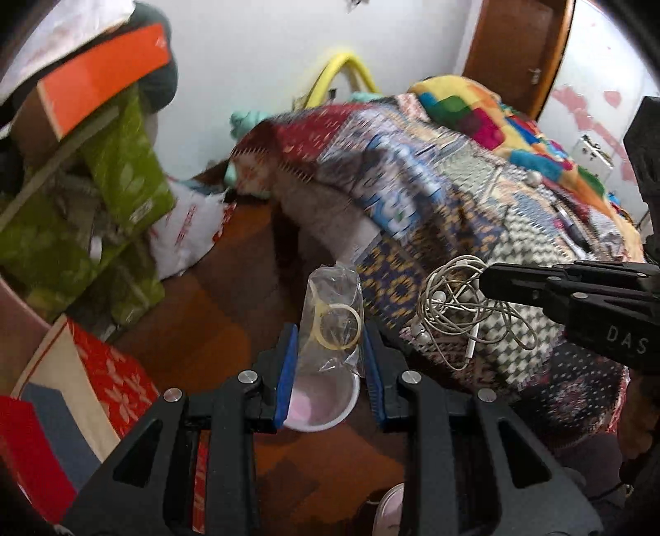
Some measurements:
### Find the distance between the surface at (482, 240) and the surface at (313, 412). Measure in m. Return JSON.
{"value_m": 0.513}

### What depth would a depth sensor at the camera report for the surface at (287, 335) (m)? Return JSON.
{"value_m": 0.104}

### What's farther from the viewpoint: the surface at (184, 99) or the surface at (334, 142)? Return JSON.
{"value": "surface at (184, 99)"}

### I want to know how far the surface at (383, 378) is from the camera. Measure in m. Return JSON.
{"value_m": 0.079}

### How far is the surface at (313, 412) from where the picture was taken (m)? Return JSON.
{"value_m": 0.534}

